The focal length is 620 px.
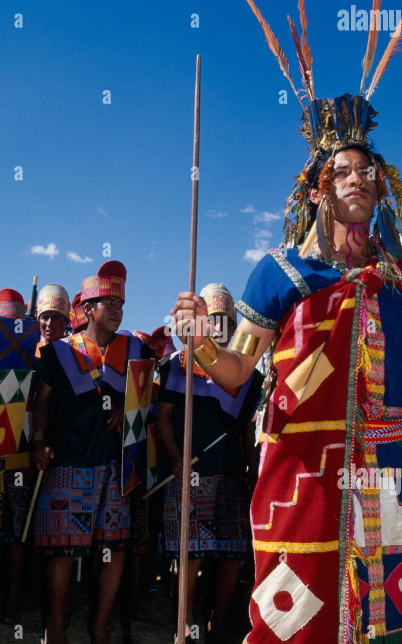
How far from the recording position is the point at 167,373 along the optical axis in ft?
14.0

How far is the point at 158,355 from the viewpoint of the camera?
228 inches

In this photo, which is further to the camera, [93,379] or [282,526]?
[93,379]

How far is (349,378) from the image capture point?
213 cm

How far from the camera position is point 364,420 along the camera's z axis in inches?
83.0

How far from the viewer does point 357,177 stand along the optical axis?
2.34m

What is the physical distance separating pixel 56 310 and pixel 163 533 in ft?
7.45

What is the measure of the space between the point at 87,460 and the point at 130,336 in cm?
89

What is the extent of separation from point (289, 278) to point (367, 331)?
326 millimetres

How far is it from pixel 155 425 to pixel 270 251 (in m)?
2.52

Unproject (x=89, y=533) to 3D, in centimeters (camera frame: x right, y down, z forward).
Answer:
(-68, 128, 373)

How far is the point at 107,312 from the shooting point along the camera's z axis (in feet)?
13.7

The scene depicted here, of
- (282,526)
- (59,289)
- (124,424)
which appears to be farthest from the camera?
(59,289)

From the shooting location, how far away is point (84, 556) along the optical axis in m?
3.65

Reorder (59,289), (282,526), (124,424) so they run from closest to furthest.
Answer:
(282,526), (124,424), (59,289)

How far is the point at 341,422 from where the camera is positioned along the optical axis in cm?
209

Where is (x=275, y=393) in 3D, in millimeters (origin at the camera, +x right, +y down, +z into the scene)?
(262, 250, 2176)

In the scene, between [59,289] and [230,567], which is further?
[59,289]

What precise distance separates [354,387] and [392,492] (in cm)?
38

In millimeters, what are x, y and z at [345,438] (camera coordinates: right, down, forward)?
(485, 388, 2074)

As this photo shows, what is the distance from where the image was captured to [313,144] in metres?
2.58

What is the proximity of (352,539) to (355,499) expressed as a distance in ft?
0.43

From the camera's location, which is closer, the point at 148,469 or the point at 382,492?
the point at 382,492
